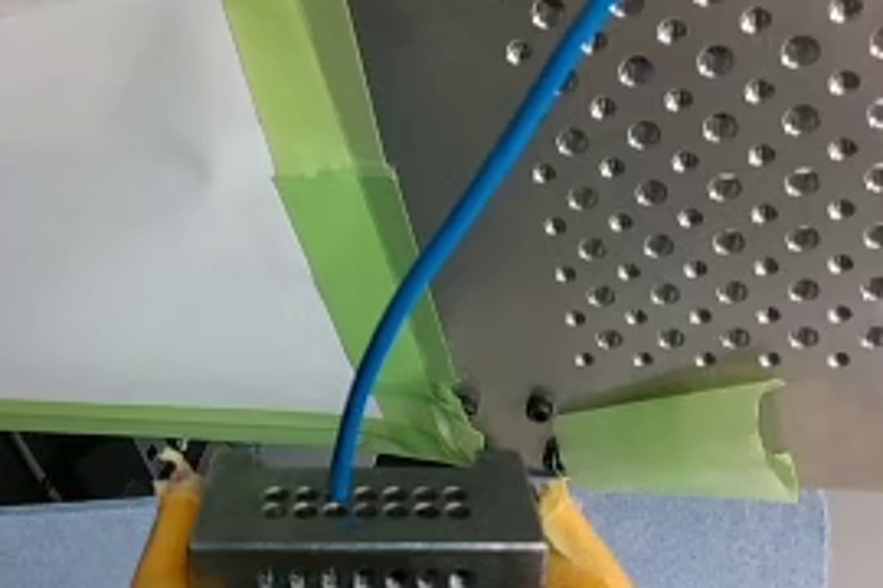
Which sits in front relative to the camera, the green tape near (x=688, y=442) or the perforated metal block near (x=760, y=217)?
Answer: perforated metal block
